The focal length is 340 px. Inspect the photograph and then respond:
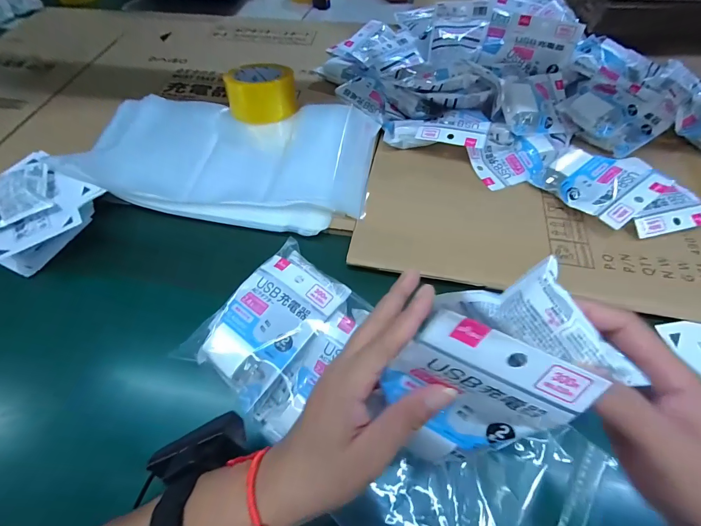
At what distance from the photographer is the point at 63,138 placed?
1.981 feet

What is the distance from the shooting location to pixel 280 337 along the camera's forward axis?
1.040ft

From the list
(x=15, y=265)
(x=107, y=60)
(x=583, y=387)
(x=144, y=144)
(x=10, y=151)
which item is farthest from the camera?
(x=107, y=60)

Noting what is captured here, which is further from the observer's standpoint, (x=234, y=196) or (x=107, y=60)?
(x=107, y=60)

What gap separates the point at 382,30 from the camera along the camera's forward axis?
0.630m

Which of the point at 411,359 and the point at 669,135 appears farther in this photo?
the point at 669,135

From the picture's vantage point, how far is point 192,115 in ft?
1.779

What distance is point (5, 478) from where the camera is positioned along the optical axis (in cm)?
70.6

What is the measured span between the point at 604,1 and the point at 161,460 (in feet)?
2.933

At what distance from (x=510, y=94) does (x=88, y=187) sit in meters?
0.597

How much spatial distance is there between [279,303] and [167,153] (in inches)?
12.72

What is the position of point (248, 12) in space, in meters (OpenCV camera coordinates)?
(-0.235, -0.578, 0.781)

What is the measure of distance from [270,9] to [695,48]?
90.1cm

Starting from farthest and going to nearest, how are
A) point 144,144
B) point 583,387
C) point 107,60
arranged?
point 107,60 > point 144,144 > point 583,387

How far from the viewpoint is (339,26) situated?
2.467 feet

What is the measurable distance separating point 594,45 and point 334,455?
71.0 centimetres

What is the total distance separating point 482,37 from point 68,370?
1060 millimetres

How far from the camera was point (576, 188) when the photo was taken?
0.431 m

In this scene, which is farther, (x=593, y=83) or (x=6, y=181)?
(x=593, y=83)

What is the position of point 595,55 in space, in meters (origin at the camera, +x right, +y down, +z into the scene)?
(0.392, -0.333, 0.543)

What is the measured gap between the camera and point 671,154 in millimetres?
523

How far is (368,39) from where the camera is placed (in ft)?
1.993

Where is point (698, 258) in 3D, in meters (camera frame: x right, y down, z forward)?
(0.412, -0.005, 0.402)
